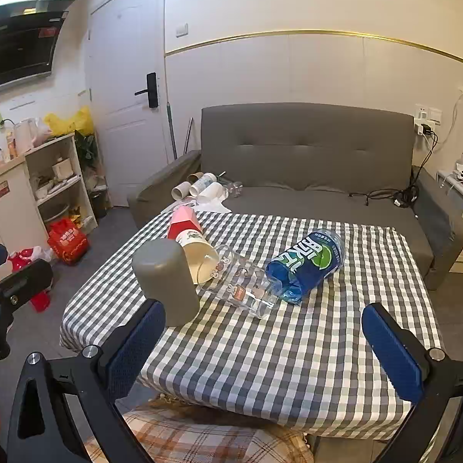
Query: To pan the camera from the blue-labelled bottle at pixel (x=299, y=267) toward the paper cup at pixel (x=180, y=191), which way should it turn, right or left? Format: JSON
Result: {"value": "left"}
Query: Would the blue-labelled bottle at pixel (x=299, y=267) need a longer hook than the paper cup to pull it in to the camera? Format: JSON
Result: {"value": "no"}
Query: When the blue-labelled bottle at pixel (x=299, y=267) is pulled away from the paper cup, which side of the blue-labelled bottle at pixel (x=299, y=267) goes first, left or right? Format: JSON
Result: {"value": "right"}
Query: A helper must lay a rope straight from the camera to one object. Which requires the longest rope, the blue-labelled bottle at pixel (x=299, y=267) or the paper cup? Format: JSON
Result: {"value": "the paper cup"}
